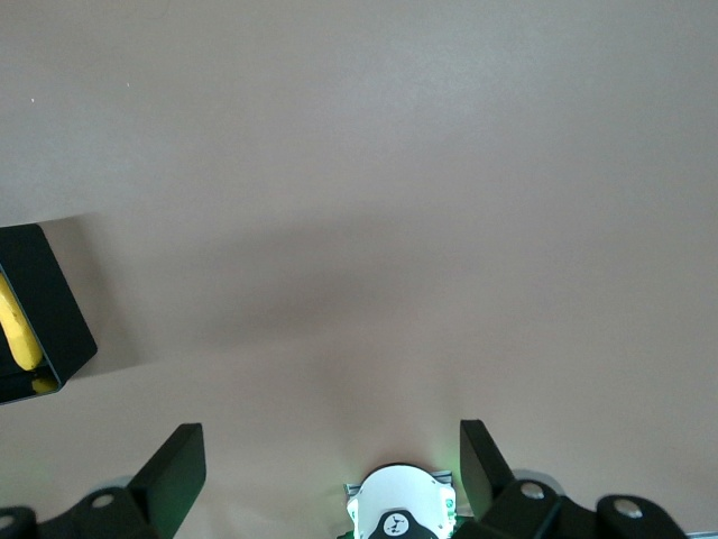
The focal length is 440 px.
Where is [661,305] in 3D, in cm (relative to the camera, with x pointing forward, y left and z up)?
(63.2, -44.0, -5.1)

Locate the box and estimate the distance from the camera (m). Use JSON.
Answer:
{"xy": [51, 302], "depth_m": 0.617}

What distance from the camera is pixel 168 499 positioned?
4.78 inches

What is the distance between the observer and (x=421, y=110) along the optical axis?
572mm

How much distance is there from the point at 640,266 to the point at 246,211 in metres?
0.570

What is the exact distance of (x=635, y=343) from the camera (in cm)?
65.1

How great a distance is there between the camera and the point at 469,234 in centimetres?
61.6

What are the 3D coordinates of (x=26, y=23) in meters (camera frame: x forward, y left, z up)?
(0.563, 0.437, 0.323)

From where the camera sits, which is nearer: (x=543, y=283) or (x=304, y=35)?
(x=304, y=35)

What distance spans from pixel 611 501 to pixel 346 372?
605mm

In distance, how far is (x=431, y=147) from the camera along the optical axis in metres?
0.585

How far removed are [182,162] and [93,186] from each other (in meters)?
0.140

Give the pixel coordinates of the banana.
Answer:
[17,325]

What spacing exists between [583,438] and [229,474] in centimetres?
60.3

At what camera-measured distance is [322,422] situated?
2.355 ft

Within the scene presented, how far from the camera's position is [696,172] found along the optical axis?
22.71 inches

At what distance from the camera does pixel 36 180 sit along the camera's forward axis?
0.621 m

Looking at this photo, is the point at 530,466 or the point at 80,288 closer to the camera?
the point at 80,288

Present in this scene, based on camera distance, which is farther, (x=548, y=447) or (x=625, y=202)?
(x=548, y=447)
